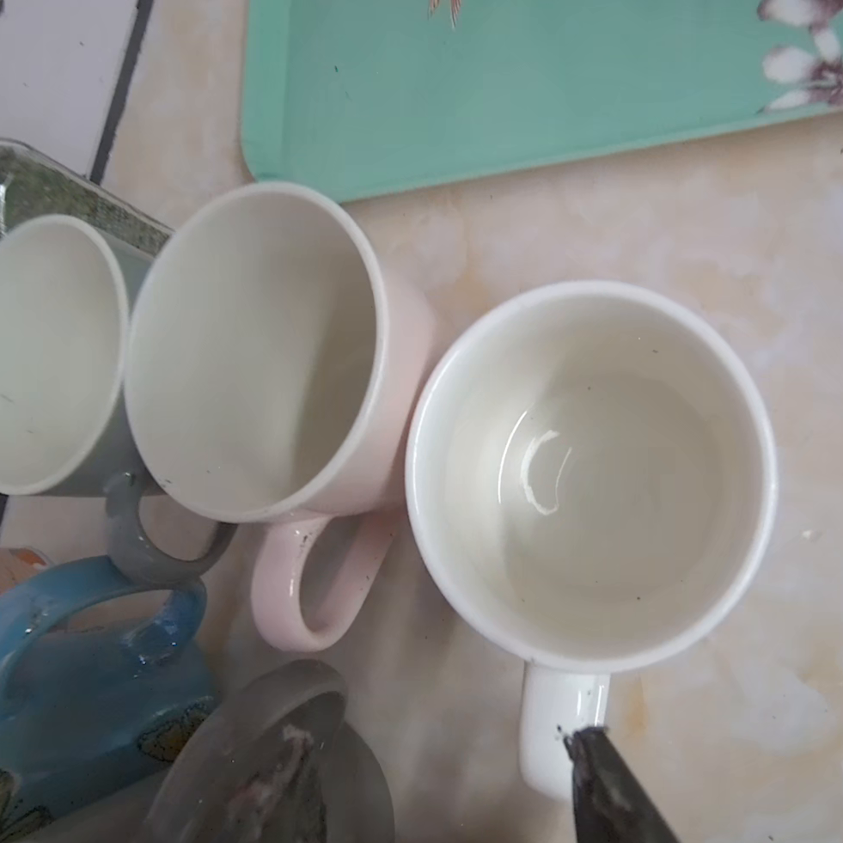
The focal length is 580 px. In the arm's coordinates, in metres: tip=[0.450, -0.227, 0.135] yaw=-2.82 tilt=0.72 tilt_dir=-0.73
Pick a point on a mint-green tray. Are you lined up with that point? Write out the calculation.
Mint-green tray: at (568, 53)
Going straight down, the gripper lands at: (513, 697)
Gap right in the picture ≈ 0.009 m
Gap up in the picture ≈ 0.211 m
Picture right, in the arm's axes = (cos(yaw), sin(yaw)) = (cos(-2.82), sin(-2.82)) = (-0.949, -0.316)
Picture up, in the arm's axes = (-sin(yaw), cos(yaw)) = (0.316, -0.949)
Move = gap right × picture right + gap up × picture up = 0.009 × (-0.949, -0.316) + 0.211 × (0.316, -0.949) = (0.058, -0.203) m
New position = tip + move = (0.450, -0.227) + (0.058, -0.203) = (0.508, -0.430) m
Length of the move = √(0.058² + (-0.203)²) = 0.211 m
Lined up (within 0.02 m)? 0.211 ≥ 0.02, so no
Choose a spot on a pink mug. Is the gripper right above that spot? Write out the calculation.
Pink mug: at (282, 336)
Going straight down, the gripper lands at: (513, 697)
Gap right in the picture ≈ -0.076 m
Gap up in the picture ≈ 0.096 m
Picture right, in the arm's axes = (cos(yaw), sin(yaw)) = (cos(-2.82), sin(-2.82)) = (-0.949, -0.316)
Picture up, in the arm's axes = (-sin(yaw), cos(yaw)) = (0.316, -0.949)
Move = gap right × picture right + gap up × picture up = -0.076 × (-0.949, -0.316) + 0.096 × (0.316, -0.949) = (0.102, -0.067) m
New position = tip + move = (0.450, -0.227) + (0.102, -0.067) = (0.552, -0.294) m
Length of the move = √(0.102² + (-0.067)²) = 0.122 m
Lined up (within 0.02 m)? 0.122 ≥ 0.02, so no
